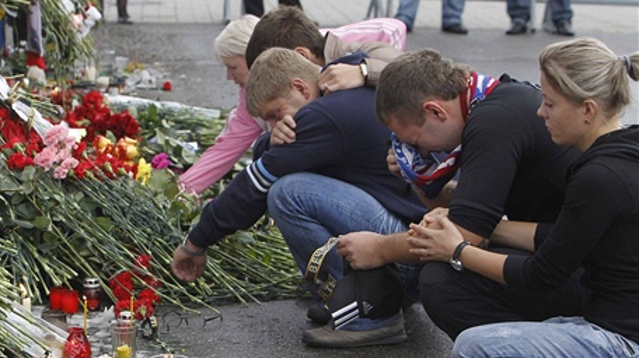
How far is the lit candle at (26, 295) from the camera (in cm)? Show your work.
Edge pixels: (24, 283), (27, 310)
Real span ≈ 9.2 cm
Span in the image = √((27 - 24)² + (310 - 283)²) = 27 px
Focal length ≈ 1340 px
Depth = focal length · real span / span in the image = 1340 · 9.2 / 27 = 456.6 cm
